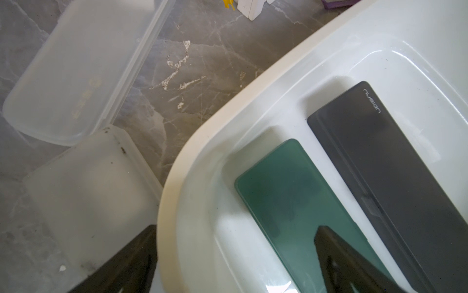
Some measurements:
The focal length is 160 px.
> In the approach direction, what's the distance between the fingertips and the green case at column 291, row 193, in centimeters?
4.7 centimeters
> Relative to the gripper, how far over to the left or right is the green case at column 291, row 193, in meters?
Right 0.049 meters
